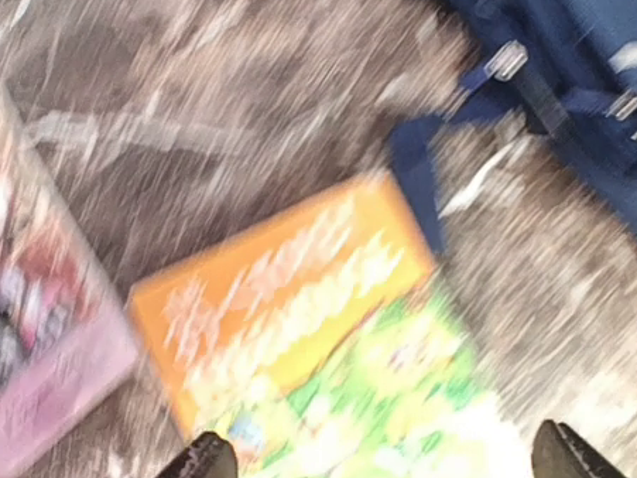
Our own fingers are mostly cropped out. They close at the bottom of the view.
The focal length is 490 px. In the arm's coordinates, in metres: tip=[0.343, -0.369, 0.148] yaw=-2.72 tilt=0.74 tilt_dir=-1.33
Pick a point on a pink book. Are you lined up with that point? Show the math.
Pink book: pixel (6, 309)
Spot straight below the gripper: (343, 401)
Error right in the image: about -0.177 m
Error up in the image: about 0.031 m
Image right, in the arm's axes = (cos(yaw), sin(yaw)) = (cos(-2.72), sin(-2.72)) = (-0.912, -0.409)
Image up, in the arm's axes = (-sin(yaw), cos(yaw)) = (0.409, -0.912)
Move = error right * image right + error up * image up = -0.177 * (-0.912, -0.409) + 0.031 * (0.409, -0.912) = (0.174, 0.044) m
Goal = tip + move = (0.343, -0.369) + (0.174, 0.044) = (0.517, -0.325) m
Distance to move = sqrt(0.174^2 + 0.044^2) = 0.179 m
Lined up (within 0.02 m)? 0.179 >= 0.02, so no
